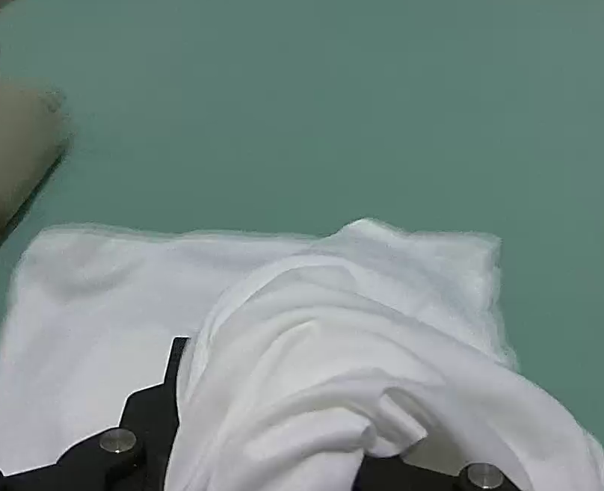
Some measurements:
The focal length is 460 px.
the white garment located at (230,341) z distance from camera ... 9.4 cm
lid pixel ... no lid visible
